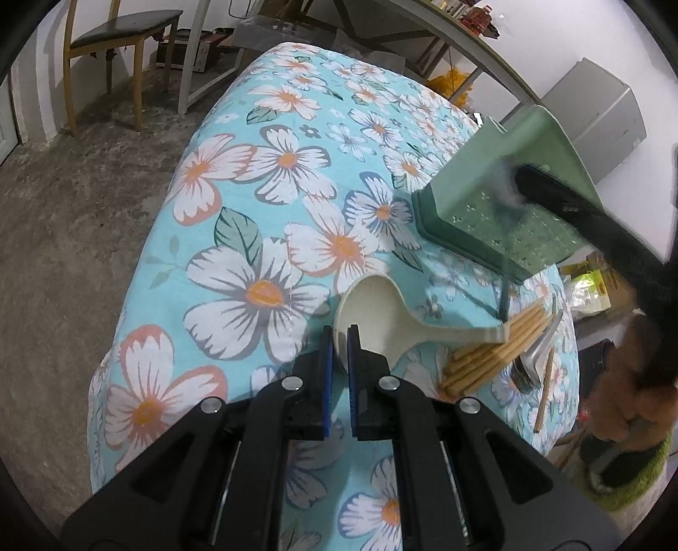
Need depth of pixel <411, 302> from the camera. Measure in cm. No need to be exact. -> About 16cm.
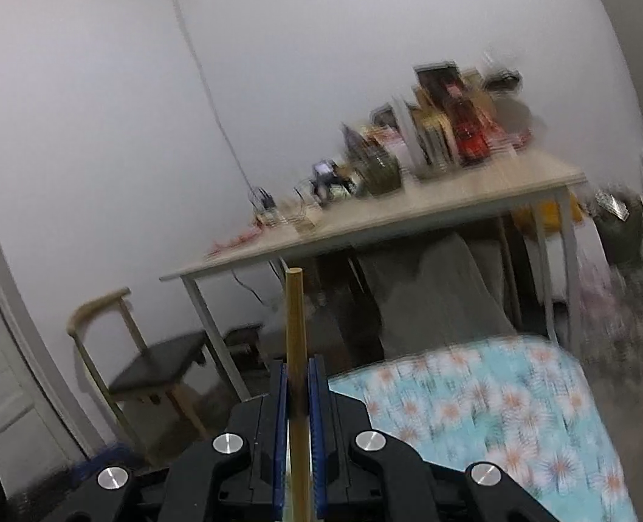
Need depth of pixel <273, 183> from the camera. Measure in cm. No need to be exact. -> About 239cm.
